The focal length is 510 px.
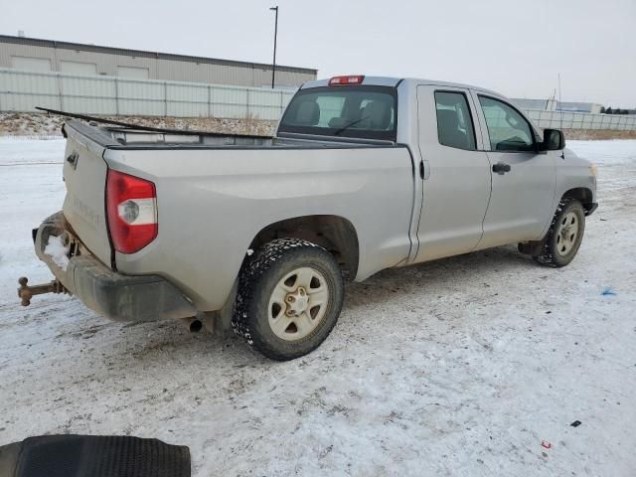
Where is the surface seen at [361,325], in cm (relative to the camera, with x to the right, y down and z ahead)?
(33, 66, 392)

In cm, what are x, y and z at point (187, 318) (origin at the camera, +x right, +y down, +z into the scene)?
(-82, 50, 321)

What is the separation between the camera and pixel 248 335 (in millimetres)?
3092

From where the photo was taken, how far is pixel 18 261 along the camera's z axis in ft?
15.8

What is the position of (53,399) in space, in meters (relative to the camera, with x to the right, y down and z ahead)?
(-1.45, 0.88, 2.81)

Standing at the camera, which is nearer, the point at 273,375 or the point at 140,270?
the point at 140,270

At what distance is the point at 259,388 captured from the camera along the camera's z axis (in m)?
3.02

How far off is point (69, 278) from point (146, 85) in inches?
1034

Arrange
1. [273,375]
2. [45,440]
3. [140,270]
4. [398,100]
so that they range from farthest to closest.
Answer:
[398,100]
[273,375]
[140,270]
[45,440]

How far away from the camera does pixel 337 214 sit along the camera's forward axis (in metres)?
3.35

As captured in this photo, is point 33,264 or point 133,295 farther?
point 33,264

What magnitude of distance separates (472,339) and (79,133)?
2.94 metres

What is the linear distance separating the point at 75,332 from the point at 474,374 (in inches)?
106

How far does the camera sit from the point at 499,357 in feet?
11.4

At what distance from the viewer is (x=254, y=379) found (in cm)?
312

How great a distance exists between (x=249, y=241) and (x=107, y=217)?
0.78m

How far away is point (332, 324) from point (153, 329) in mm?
1300

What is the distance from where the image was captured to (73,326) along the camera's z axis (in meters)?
3.65

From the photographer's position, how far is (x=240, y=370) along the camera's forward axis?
3221 mm

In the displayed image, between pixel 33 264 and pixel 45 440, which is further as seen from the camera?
pixel 33 264

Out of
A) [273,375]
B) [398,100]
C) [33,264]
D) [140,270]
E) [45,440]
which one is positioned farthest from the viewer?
[33,264]

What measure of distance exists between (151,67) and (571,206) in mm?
47863

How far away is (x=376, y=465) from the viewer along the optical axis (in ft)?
7.87
